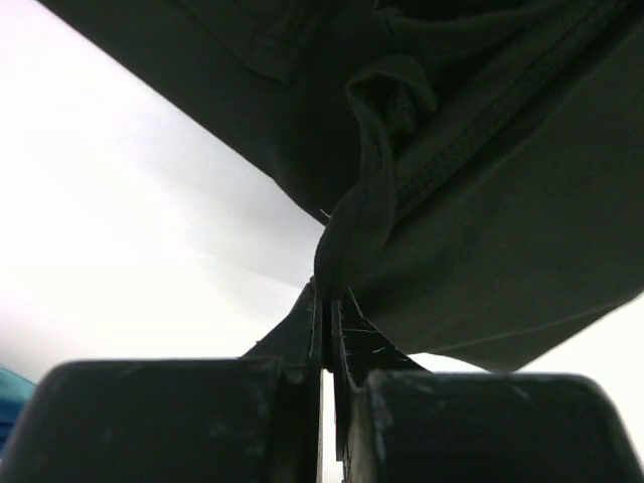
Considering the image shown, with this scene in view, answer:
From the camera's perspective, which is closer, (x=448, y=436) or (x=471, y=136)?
(x=448, y=436)

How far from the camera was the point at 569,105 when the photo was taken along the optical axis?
6.43 inches

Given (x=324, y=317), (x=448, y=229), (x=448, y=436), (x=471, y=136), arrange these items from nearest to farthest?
(x=448, y=436) → (x=324, y=317) → (x=471, y=136) → (x=448, y=229)

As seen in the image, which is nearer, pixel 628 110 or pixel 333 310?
pixel 333 310

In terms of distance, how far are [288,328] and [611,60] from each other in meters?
0.162

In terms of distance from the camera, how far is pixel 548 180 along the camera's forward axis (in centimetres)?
18.1

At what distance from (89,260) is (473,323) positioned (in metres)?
0.246

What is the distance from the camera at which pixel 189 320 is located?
0.266 m

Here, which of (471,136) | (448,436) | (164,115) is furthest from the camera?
(164,115)

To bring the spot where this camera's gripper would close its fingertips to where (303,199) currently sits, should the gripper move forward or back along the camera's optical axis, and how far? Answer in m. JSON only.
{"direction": "forward", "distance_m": 0.059}

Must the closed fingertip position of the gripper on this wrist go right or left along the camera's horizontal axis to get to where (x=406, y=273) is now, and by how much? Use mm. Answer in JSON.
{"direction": "right", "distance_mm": 38}

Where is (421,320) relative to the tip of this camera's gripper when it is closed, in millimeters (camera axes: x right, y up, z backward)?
(49, -23, -60)

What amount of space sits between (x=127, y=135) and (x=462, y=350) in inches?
9.16

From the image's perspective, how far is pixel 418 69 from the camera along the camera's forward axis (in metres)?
0.156

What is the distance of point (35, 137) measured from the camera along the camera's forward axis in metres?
0.233

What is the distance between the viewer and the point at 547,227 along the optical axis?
191 mm

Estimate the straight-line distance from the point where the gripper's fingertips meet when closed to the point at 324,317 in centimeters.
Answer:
4.1

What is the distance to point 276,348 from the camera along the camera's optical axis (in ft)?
0.278

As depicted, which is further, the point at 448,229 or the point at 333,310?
the point at 448,229

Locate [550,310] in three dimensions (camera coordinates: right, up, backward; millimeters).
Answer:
(121, -37, -211)

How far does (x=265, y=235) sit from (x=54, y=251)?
0.491 ft

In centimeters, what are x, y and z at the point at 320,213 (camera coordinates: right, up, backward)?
(-0.4, 1.5, -21.1)

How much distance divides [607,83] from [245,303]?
0.219 m

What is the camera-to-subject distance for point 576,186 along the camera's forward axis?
18.2 cm

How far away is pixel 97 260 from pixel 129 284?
0.086 ft

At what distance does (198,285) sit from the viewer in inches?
10.01

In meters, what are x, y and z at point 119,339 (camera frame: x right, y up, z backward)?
(-0.151, -0.071, -0.283)
